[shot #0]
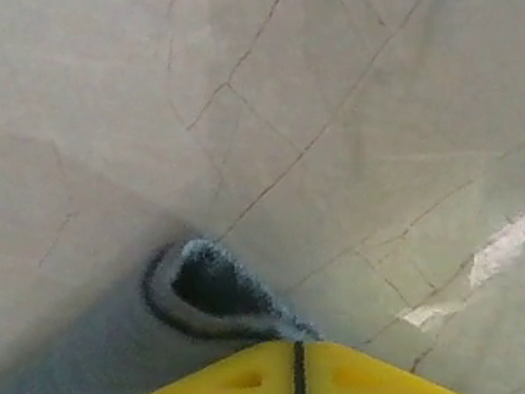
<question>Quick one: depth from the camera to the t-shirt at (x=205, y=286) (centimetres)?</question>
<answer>10.4</answer>
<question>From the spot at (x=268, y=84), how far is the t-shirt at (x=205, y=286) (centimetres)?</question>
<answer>3.4</answer>
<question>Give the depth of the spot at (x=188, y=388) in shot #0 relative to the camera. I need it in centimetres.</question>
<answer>8.0</answer>
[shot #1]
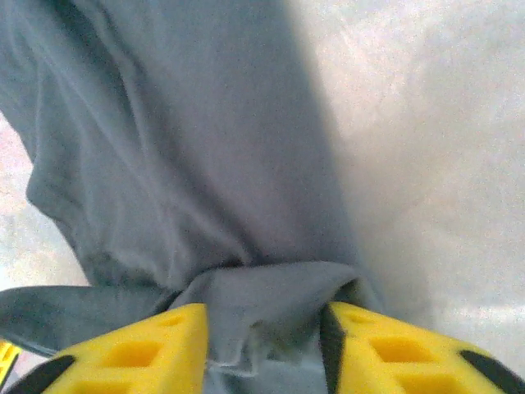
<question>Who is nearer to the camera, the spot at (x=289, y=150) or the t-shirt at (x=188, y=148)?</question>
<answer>spot at (x=289, y=150)</answer>
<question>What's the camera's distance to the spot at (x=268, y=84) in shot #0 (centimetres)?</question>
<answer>8.6</answer>
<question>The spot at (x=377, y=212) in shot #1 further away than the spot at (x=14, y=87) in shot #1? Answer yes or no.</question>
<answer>no</answer>
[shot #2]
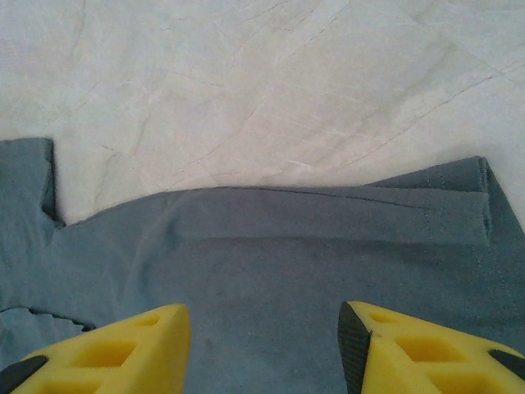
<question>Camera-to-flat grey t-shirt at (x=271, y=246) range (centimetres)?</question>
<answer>21.3</answer>
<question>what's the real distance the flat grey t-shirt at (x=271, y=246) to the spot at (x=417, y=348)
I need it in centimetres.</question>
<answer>14.5</answer>
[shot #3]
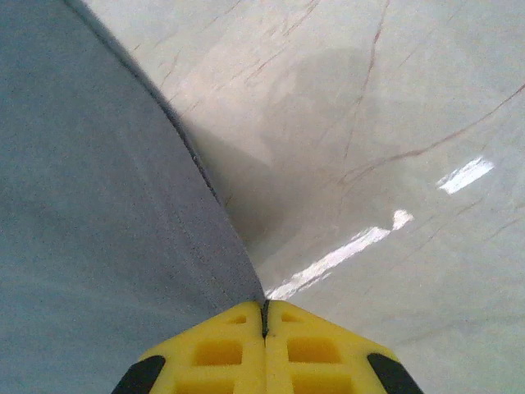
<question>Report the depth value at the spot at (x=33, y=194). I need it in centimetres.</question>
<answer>15.1</answer>
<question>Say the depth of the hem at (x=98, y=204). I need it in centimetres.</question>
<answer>14.5</answer>
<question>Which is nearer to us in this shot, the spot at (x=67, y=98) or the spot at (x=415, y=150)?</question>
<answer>spot at (x=415, y=150)</answer>
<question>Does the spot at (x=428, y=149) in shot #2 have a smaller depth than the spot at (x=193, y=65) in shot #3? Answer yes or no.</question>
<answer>no</answer>
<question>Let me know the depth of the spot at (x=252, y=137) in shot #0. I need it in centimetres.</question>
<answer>9.0</answer>
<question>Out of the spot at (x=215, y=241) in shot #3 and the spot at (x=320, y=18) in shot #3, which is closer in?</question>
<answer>spot at (x=320, y=18) in shot #3</answer>
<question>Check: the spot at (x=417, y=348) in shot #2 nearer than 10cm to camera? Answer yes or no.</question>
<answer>yes</answer>
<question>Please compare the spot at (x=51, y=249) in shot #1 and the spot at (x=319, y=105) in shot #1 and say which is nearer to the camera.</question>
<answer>spot at (x=319, y=105) in shot #1</answer>
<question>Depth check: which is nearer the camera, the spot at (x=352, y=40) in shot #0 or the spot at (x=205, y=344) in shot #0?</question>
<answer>spot at (x=352, y=40) in shot #0</answer>
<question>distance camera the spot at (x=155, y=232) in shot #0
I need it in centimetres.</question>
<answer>10.0</answer>
